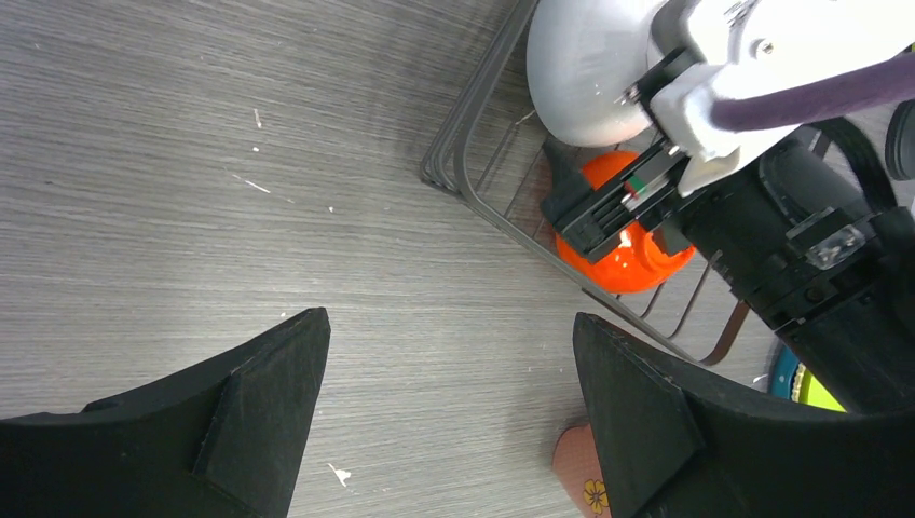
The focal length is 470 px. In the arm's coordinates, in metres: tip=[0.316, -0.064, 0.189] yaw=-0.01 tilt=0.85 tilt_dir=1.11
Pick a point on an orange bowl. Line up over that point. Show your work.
Orange bowl: pixel (637, 267)
Going straight down, the gripper lands at: (331, 257)
Gap right in the image ≈ 0.191 m
Gap up in the image ≈ -0.007 m
Image right, in the arm's axes = (cos(yaw), sin(yaw)) = (cos(-0.01), sin(-0.01)) = (1.000, -0.010)
Image up, in the arm's axes = (-sin(yaw), cos(yaw)) = (0.010, 1.000)
Move = gap right × image right + gap up × image up = 0.191 × (1.000, -0.010) + (-0.007) × (0.010, 1.000) = (0.191, -0.009) m
New position = tip + move = (0.316, -0.064) + (0.191, -0.009) = (0.507, -0.073) m
Distance to move = √(0.191² + (-0.009)²) = 0.191 m
Already lined up (within 0.02 m)? 0.191 ≥ 0.02, so no
